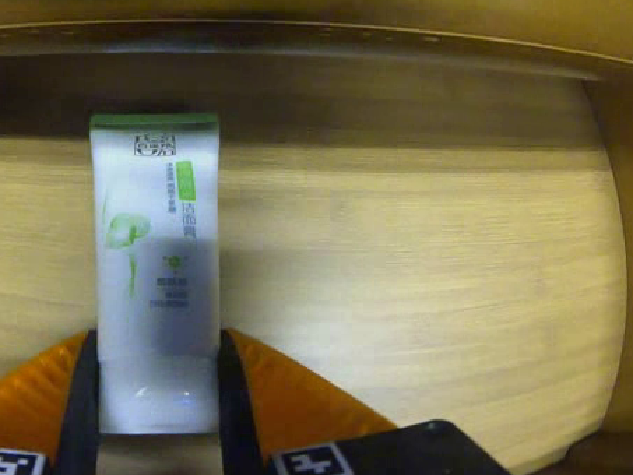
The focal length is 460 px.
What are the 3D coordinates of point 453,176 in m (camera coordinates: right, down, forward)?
(0.071, -0.031, 0.225)

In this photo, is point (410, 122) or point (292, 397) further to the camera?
point (410, 122)

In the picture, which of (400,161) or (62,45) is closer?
(62,45)

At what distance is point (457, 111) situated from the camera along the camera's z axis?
9.33 inches

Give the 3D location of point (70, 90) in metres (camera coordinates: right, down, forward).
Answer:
(-0.120, -0.083, 0.192)

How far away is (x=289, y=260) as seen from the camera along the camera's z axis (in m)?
0.195

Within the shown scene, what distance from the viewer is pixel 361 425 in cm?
9.3

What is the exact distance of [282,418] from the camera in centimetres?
9.5

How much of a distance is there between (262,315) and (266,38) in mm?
129

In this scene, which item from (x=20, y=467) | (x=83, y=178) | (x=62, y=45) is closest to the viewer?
(x=20, y=467)

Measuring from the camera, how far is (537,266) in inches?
8.84

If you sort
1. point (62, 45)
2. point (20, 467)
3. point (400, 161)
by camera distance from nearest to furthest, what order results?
point (20, 467)
point (62, 45)
point (400, 161)

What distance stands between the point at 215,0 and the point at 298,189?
123 millimetres

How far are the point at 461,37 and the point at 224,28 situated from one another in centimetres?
5.7

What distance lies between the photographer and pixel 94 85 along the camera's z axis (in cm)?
19.5

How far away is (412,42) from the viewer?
9.7 centimetres

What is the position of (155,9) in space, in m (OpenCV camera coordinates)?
(-0.032, -0.056, 0.082)

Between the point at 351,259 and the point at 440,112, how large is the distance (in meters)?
0.104

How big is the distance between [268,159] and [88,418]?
0.147m

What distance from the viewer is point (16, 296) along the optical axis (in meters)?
0.166

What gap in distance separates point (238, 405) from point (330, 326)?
0.311ft

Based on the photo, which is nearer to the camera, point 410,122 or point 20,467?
point 20,467

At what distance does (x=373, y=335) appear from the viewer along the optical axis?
0.196 metres
